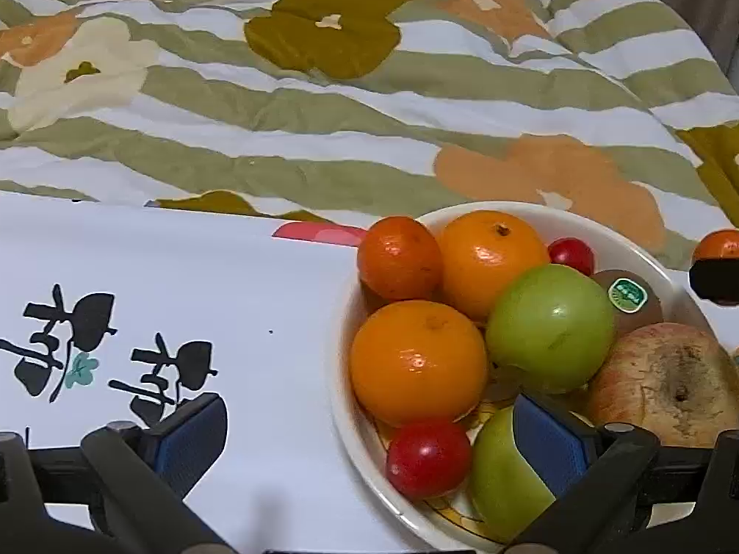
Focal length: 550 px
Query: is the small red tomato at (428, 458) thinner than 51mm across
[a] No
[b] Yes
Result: b
